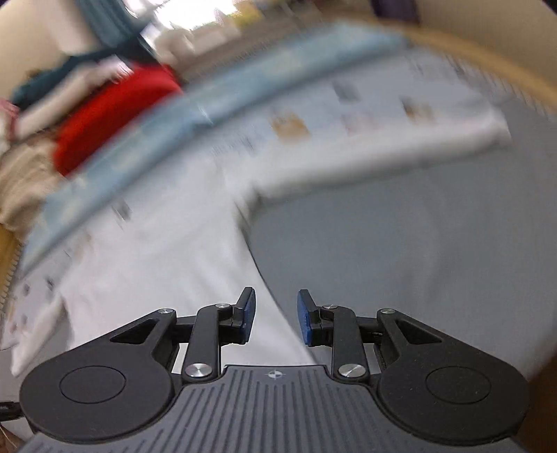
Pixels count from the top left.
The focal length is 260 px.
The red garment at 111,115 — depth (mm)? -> 683 mm.
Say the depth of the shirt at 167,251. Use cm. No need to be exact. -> 42 cm from the camera.
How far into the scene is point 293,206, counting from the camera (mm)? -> I'd say 372 mm.
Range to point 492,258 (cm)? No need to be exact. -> I'd estimate 22 cm.
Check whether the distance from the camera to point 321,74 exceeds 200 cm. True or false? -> false
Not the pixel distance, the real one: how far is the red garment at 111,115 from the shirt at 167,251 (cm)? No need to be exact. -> approx 62 cm
